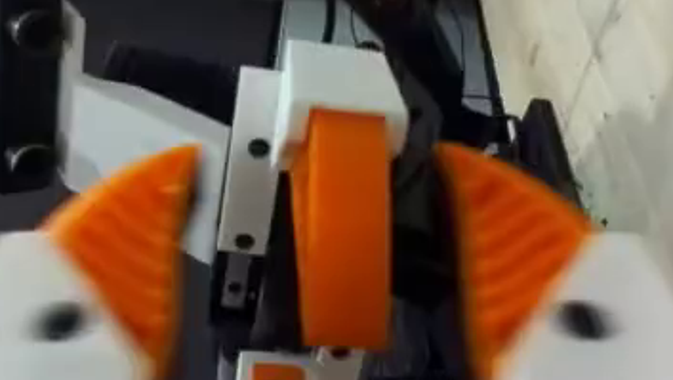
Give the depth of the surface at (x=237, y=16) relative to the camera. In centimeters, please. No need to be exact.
349 cm.

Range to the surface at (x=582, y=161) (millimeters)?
Roughly 415 mm from the viewpoint.

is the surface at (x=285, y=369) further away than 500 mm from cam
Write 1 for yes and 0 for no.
0

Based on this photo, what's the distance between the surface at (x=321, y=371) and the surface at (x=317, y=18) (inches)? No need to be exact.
roughly 136 in

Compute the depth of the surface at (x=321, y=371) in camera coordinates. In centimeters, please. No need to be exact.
Maybe 29 cm.

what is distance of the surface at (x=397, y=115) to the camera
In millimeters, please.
Somewhere near 194 mm.

